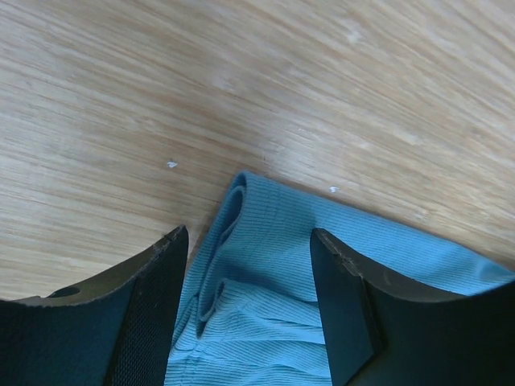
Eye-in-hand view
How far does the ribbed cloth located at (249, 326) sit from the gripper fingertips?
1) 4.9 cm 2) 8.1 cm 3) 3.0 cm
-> 1
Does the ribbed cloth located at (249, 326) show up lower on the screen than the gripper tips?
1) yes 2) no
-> 1
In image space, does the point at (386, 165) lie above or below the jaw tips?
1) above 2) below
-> 1
